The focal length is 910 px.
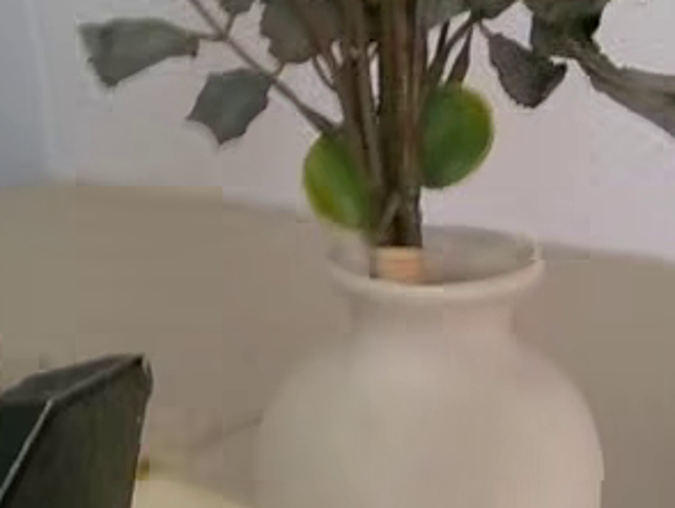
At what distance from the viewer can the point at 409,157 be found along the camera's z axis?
19.4cm

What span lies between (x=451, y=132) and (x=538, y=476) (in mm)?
76

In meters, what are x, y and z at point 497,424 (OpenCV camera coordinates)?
(0.033, 0.034, 0.183)

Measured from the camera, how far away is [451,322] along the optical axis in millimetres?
181

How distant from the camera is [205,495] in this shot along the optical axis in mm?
375

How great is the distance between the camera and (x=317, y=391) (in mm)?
192

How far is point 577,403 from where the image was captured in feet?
0.68

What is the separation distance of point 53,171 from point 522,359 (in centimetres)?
79.9

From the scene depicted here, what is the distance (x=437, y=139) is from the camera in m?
0.20

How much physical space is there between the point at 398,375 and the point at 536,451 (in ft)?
0.11

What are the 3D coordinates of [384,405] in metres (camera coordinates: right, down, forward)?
(0.010, 0.030, 0.182)

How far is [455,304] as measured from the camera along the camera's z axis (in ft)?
0.59

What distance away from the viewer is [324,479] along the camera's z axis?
18.5cm

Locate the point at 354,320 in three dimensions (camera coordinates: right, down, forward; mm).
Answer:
(4, 14, 188)

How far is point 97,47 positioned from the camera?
23.7cm

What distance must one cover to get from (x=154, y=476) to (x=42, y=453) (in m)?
0.33
